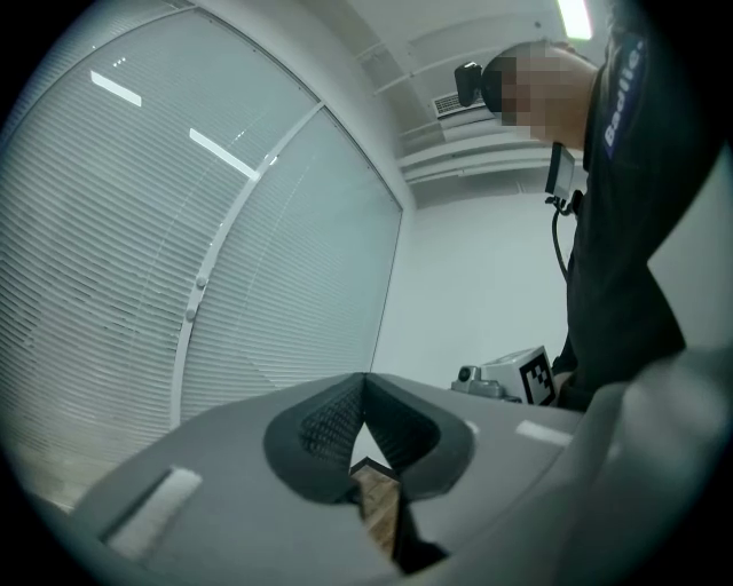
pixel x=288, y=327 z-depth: 61.7cm
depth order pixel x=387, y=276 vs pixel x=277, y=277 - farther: pixel x=387, y=276
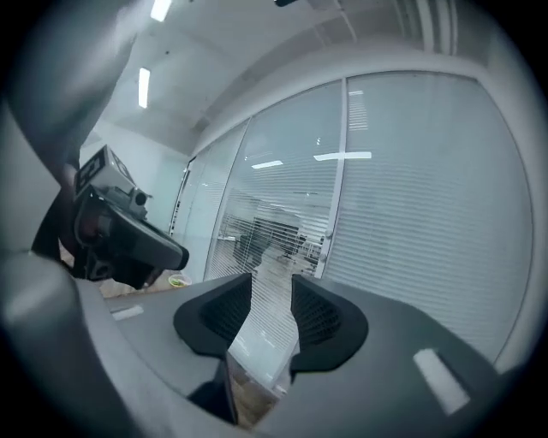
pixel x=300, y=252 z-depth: 60.9cm
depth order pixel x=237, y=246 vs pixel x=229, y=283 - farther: pixel x=237, y=246
